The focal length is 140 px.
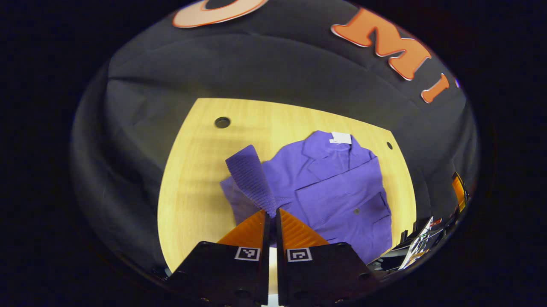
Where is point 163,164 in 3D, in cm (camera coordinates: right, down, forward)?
(-69.6, 6.0, 66.5)

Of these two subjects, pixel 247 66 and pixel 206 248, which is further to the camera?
pixel 247 66

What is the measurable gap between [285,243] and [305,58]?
47.9cm

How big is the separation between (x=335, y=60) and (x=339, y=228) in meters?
0.578

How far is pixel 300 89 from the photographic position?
1.480 ft

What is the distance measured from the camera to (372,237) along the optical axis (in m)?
0.304

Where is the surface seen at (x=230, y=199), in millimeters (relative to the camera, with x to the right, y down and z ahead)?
(-98, 115, 291)

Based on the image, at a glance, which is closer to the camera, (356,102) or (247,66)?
(247,66)

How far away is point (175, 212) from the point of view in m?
0.249

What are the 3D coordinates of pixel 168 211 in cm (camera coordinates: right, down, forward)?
(-26.7, 16.0, 24.4)

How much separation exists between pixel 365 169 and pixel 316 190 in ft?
0.744

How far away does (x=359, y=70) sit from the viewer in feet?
1.012

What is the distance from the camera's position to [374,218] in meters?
0.343

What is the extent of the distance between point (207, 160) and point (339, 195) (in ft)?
1.306

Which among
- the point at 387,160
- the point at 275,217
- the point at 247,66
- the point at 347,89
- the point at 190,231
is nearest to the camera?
the point at 275,217

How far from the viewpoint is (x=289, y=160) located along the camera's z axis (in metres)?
0.387

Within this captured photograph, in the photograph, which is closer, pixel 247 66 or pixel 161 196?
pixel 161 196

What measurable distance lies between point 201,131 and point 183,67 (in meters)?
0.296

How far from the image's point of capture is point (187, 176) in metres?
0.310

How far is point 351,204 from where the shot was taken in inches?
13.92

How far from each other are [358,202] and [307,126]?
1.177ft

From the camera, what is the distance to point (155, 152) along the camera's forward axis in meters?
0.572

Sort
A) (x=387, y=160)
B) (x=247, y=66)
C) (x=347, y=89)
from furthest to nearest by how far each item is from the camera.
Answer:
(x=387, y=160) > (x=347, y=89) > (x=247, y=66)
